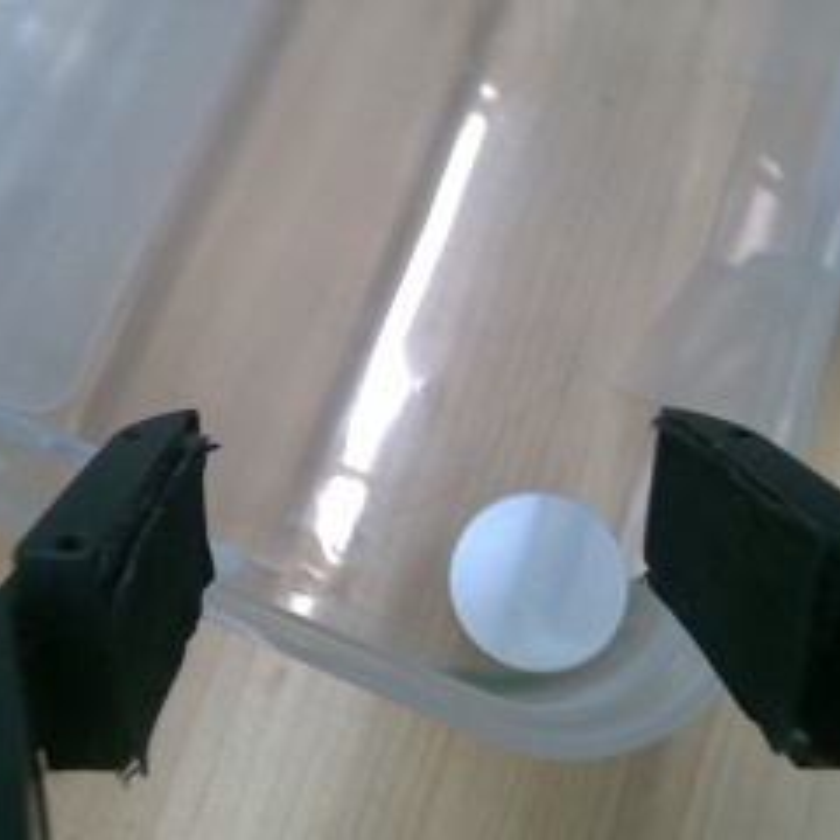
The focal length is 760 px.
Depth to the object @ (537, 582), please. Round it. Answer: 22 cm
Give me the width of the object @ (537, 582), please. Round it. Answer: 5 cm
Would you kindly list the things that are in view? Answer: In view are a clear plastic container, a round pale object, two black gripper fingers and a wooden surface.
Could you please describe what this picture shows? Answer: Two black gripper fingers are positioned over a clear plastic container that has a round, pale bluish-white object in its corner, all on a light wooden surface.
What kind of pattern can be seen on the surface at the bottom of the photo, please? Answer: Light wood grain
